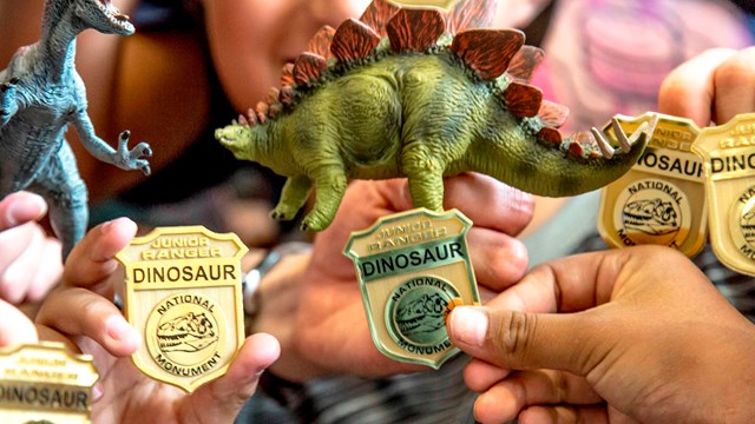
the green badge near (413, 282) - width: 4 cm.
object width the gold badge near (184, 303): 4 cm.
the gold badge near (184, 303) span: 6 cm.
